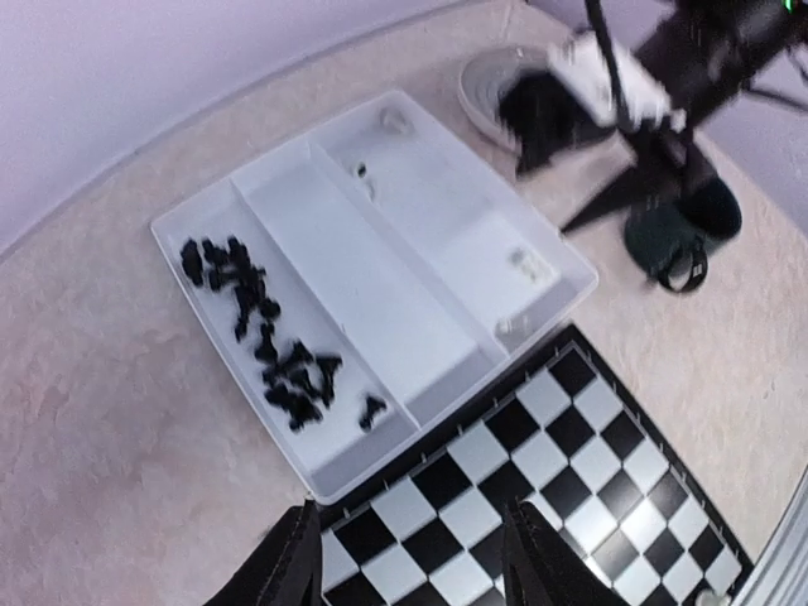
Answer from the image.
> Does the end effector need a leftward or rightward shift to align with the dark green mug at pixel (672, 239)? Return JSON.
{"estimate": "right"}
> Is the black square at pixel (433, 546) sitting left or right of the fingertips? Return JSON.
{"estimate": "right"}
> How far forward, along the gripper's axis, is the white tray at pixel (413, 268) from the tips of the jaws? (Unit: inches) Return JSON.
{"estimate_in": 10.7}
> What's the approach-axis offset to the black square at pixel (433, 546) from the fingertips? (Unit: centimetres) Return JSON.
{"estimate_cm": 10.4}
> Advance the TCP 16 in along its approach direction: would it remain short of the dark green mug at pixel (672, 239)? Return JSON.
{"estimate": false}
